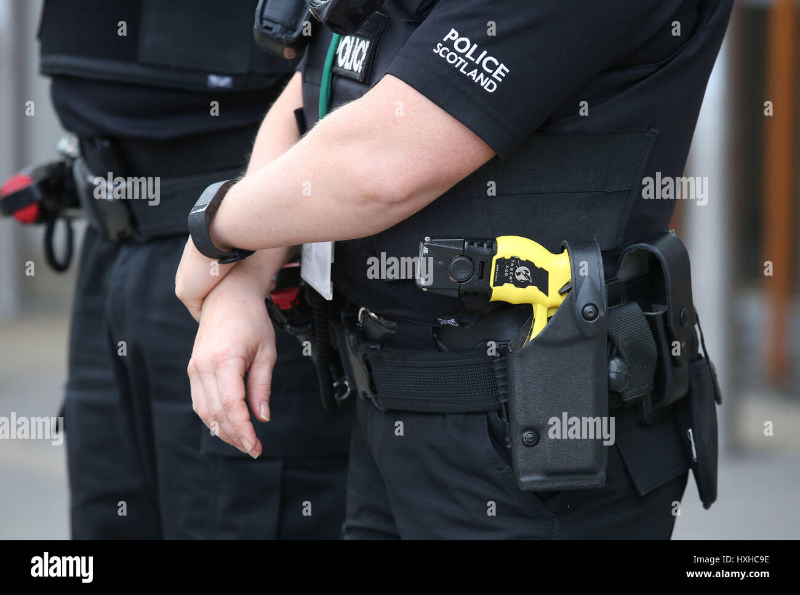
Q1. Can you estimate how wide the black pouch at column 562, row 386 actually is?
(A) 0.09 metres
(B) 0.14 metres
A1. A

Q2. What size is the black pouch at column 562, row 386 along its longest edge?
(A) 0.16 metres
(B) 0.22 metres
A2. B

